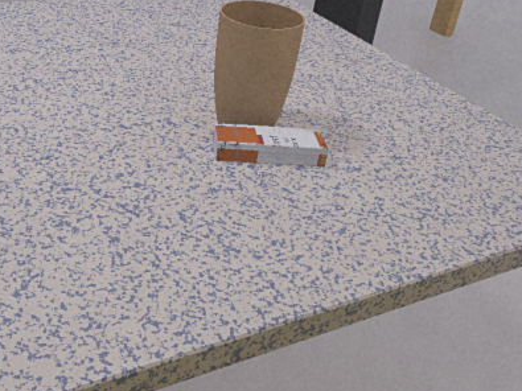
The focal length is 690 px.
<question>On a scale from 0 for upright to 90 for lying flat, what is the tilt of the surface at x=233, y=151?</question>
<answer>0°</answer>
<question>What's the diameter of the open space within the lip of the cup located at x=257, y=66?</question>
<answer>89 mm</answer>
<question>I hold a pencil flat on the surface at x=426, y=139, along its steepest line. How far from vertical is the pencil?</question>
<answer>90°</answer>
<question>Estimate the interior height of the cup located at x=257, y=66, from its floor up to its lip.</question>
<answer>130 mm</answer>
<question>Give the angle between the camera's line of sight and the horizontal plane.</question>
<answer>33°</answer>
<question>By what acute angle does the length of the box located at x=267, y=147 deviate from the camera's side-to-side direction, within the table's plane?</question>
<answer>8°</answer>
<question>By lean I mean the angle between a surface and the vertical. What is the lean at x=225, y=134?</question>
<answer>89°</answer>
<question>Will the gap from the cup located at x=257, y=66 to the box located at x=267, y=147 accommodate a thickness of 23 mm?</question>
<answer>no</answer>
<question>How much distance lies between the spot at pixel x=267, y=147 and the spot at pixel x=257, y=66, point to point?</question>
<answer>86 mm</answer>
